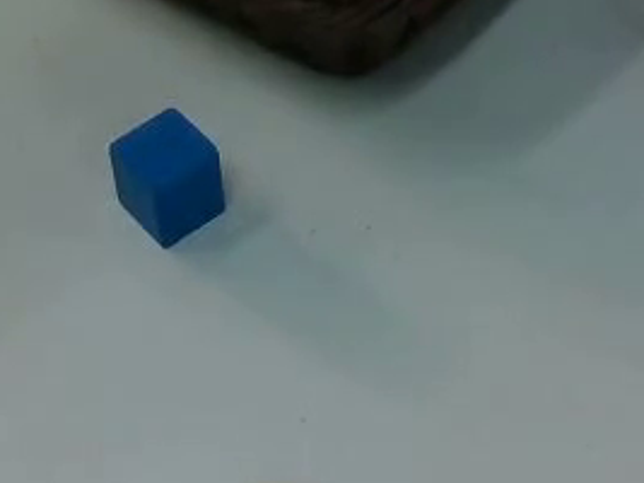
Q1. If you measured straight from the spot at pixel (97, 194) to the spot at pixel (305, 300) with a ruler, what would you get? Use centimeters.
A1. I'd say 8.8 cm.

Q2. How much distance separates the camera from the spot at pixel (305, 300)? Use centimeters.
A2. Roughly 48.7 cm from the viewpoint.

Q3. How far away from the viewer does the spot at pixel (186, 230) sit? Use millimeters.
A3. Roughly 503 mm from the viewpoint.

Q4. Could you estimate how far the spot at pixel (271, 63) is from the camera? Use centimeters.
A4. Estimated at 55.8 cm.

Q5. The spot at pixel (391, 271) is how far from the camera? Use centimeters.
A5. Looks like 49.5 cm.

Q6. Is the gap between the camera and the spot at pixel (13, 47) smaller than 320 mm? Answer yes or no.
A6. no

